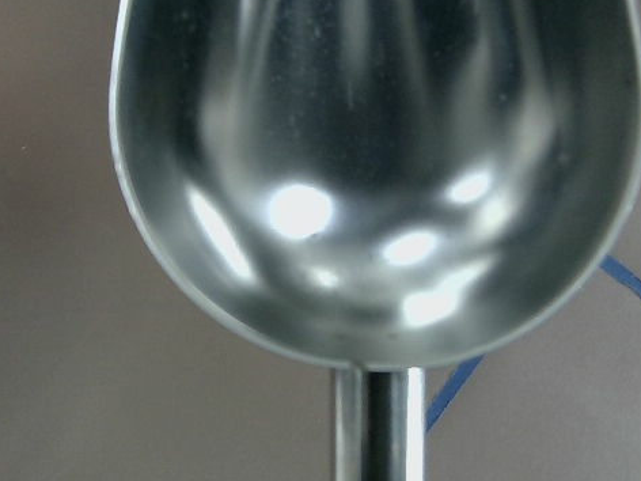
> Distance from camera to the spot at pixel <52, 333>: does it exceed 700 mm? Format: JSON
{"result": false}
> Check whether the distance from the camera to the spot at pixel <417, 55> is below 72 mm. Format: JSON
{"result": false}
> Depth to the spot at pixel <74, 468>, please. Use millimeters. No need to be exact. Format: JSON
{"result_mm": 366}
